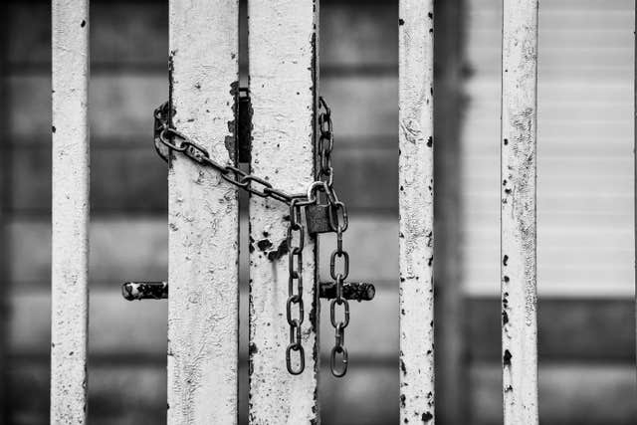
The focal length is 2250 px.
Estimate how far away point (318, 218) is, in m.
2.708
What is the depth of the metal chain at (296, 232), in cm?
271.9
